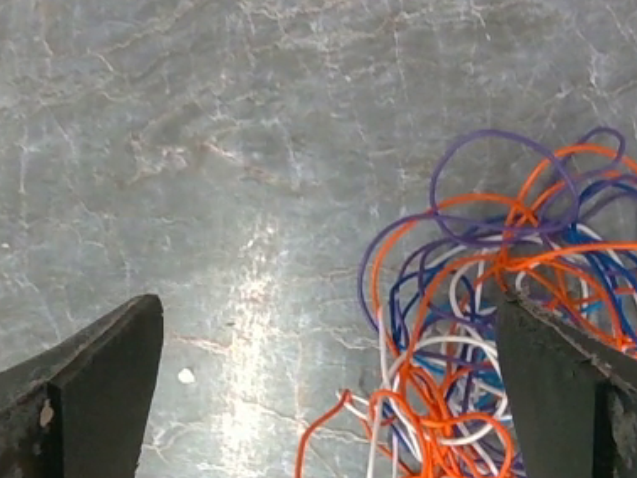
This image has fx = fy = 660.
<question>How far is the surface at x=113, y=376 from me, looking through this camera? Roughly is fine. Say it as you would aloud.</question>
<answer>one hundred nineteen millimetres</answer>
<question>How far off is the surface at x=491, y=51 from the surface at x=132, y=354? Roughly is fine. Say it as you would aloud.</question>
<answer>one hundred ninety-eight millimetres</answer>
<question>Is the separation between the surface at x=71, y=226 and the camera under 440 millimetres? (Y/N)</question>
<answer>Y</answer>
<question>For this image, determine the depth of the surface at x=491, y=51. Roughly is fine. Say it as you would aloud.</question>
<answer>two hundred sixty-four millimetres</answer>
<question>What's the z-distance of the surface at x=273, y=401 from the camera? Roughly is fine. Say it as you would aloud.</question>
<answer>two hundred eighty-six millimetres</answer>
